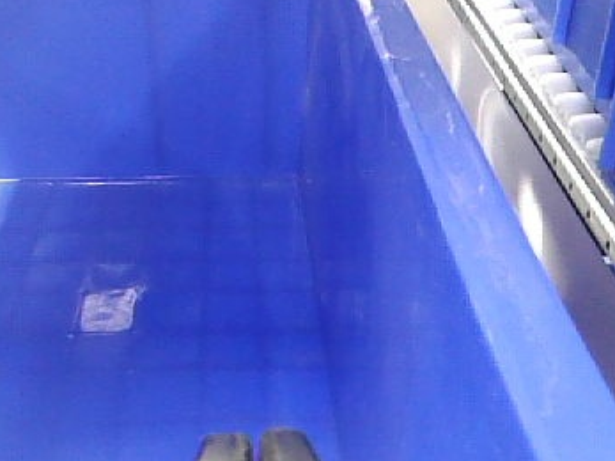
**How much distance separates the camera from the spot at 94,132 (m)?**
about 0.538 m

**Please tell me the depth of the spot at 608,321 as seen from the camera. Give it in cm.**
about 41.2 cm

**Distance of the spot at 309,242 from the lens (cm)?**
about 49.2 cm

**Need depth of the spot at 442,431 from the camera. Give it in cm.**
about 20.3 cm

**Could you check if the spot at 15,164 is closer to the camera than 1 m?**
yep

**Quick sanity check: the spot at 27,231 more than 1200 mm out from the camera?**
nope

